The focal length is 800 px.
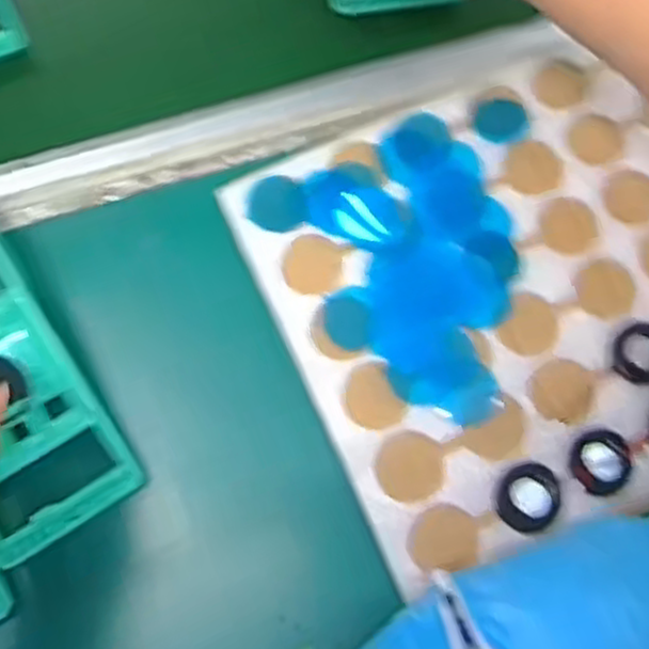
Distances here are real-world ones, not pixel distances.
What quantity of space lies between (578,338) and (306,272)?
0.487 ft

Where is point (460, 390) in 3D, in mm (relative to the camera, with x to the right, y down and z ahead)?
(71, 34, 418)

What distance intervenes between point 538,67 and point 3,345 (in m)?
0.338

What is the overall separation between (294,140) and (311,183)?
46mm

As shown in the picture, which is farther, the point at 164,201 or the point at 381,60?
the point at 381,60

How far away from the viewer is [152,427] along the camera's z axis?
0.449 metres

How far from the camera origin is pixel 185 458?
446mm

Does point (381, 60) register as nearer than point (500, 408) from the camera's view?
No

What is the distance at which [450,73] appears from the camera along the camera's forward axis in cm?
48.3

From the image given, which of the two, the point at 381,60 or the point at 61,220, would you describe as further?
the point at 381,60

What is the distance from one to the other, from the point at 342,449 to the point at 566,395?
120 mm

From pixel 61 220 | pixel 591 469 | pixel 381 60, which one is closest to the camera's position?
pixel 591 469

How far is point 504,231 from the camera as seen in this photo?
437mm

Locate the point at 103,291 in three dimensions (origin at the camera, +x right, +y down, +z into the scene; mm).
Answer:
(-124, -18, 450)

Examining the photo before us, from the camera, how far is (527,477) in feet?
1.335

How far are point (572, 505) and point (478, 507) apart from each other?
0.154ft

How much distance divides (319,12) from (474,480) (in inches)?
11.78

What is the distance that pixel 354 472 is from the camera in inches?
16.12

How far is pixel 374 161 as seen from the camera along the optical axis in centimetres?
44.7

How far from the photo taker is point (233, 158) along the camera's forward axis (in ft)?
1.537

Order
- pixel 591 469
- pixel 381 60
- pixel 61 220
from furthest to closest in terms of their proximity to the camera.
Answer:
pixel 381 60 > pixel 61 220 > pixel 591 469

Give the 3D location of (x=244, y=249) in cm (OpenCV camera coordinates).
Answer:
(-4.4, -4.1, 43.7)

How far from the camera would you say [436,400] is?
416mm
